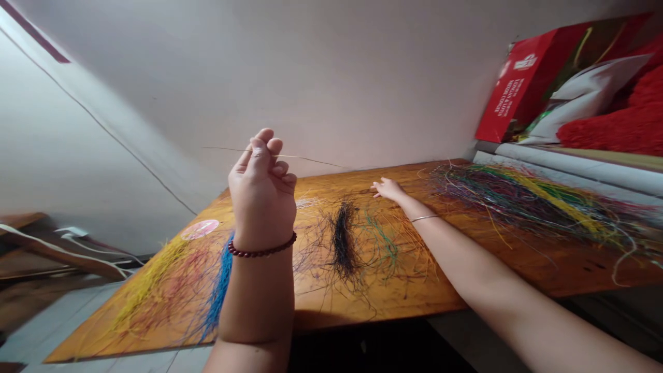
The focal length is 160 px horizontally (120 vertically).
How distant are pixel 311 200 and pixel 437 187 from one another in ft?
1.551

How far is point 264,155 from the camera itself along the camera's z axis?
0.556 feet

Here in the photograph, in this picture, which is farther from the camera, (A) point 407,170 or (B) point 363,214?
(A) point 407,170

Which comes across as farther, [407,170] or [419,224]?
[407,170]

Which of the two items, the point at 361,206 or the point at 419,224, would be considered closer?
the point at 419,224

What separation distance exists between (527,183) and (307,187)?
0.717m

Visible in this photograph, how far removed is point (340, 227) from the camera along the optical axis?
454 millimetres

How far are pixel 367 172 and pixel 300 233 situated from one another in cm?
49.1

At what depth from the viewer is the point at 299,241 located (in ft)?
1.455

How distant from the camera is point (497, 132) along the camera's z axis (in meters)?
0.664

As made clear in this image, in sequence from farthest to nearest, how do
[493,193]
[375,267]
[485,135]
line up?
[485,135]
[493,193]
[375,267]

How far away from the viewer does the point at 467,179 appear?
0.533m

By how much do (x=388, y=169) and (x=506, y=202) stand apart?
465 millimetres

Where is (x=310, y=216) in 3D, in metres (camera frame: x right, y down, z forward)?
(-0.086, 0.120, 0.540)

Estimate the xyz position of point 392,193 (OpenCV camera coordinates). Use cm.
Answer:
(14.5, 1.7, 42.0)

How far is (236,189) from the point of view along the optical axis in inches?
6.31

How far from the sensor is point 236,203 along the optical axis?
0.155m

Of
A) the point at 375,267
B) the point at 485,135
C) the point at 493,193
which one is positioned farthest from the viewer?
the point at 485,135

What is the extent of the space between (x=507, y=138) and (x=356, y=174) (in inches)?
24.49

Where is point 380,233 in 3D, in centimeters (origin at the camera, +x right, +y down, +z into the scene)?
(11.9, 15.9, 43.8)

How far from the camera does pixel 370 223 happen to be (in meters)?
0.478

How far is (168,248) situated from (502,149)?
1.238 meters

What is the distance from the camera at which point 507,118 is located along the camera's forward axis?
2.026ft
